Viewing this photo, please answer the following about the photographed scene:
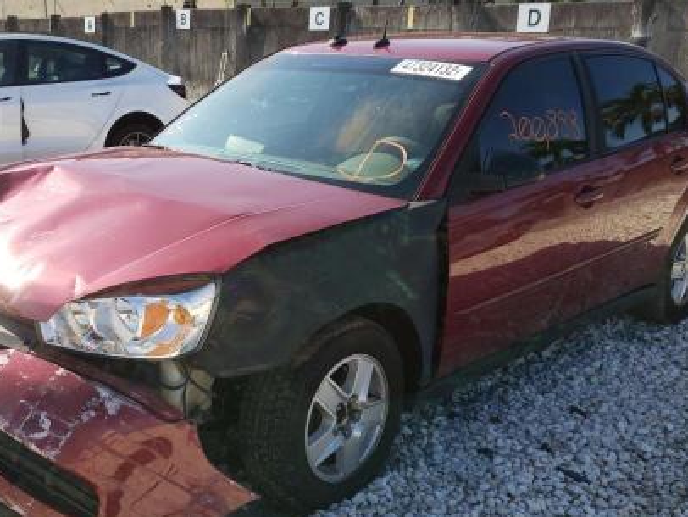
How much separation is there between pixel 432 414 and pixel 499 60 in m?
1.56

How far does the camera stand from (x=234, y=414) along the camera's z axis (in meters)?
2.69

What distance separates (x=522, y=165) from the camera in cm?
345

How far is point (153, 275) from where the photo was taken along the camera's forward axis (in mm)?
2410

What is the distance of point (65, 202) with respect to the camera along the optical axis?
2.94 metres

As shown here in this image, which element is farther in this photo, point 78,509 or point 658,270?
point 658,270

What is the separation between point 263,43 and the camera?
16.6 metres

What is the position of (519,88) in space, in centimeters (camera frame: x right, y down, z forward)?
(74, -71, 366)

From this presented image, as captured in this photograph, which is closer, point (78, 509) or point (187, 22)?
point (78, 509)

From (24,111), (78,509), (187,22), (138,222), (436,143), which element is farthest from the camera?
(187,22)

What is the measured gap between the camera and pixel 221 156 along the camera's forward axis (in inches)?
140

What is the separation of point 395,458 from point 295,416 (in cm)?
87

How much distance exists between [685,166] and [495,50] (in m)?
1.64

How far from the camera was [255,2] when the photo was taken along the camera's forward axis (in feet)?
86.2

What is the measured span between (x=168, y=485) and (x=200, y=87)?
639 inches

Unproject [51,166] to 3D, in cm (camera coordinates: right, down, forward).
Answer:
(-115, -36, 328)

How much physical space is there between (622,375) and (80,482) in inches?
121

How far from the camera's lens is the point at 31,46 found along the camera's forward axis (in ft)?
26.1

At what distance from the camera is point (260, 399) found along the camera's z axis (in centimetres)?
260

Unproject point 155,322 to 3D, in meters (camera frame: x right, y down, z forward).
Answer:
(-0.54, 0.18, 2.39)

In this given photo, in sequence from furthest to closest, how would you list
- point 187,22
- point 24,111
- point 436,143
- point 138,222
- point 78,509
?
1. point 187,22
2. point 24,111
3. point 436,143
4. point 138,222
5. point 78,509

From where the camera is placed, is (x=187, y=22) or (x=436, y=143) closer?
(x=436, y=143)

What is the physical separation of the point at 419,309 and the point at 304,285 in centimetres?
61
